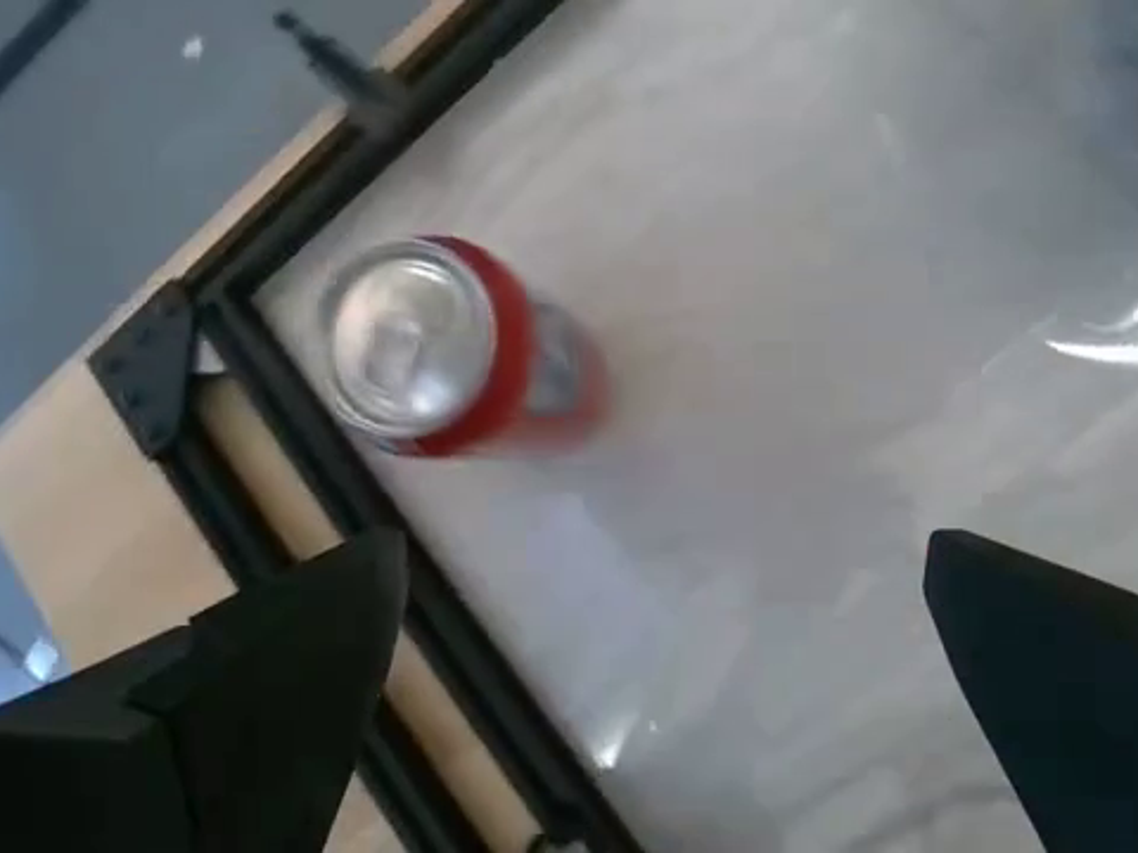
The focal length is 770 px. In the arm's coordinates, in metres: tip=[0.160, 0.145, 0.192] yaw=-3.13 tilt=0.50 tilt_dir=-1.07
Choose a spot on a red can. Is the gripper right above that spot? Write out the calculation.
Red can: pixel (444, 349)
Going straight down, the gripper lands at: (766, 523)
Error right in the picture ≈ -0.081 m
Error up in the picture ≈ 0.053 m
Picture right, in the arm's axes = (cos(yaw), sin(yaw)) = (cos(-3.13), sin(-3.13)) = (-1.000, -0.012)
Picture up, in the arm's axes = (-sin(yaw), cos(yaw)) = (0.012, -1.000)
Move = error right · picture right + error up · picture up = -0.081 · (-1.000, -0.012) + 0.053 · (0.012, -1.000) = (0.082, -0.052) m
New position = tip + move = (0.160, 0.145) + (0.082, -0.052) = (0.242, 0.093) m
Length of the move = √(0.082² + (-0.052)²) = 0.097 m
Lined up (within 0.02 m)? 0.097 ≥ 0.02, so no
